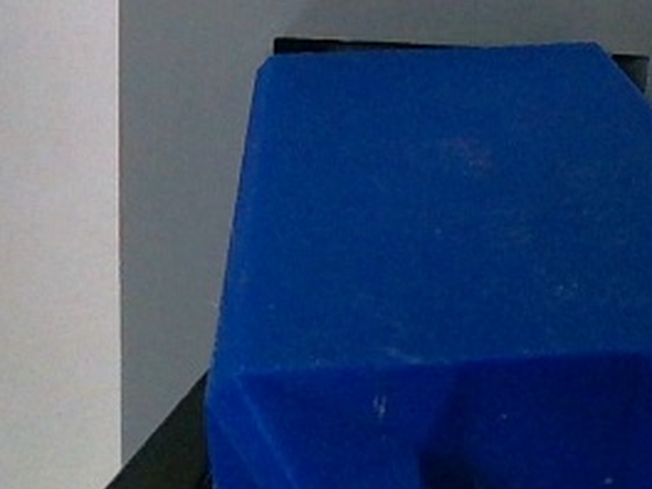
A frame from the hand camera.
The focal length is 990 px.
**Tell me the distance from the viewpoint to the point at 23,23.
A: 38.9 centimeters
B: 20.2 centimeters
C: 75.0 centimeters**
B

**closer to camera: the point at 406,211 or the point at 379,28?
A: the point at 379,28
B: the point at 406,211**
B

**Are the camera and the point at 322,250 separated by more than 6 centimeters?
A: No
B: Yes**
B

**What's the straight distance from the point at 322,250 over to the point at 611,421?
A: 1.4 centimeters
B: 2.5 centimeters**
B

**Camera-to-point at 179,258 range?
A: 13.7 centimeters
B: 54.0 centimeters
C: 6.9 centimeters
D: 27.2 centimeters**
A

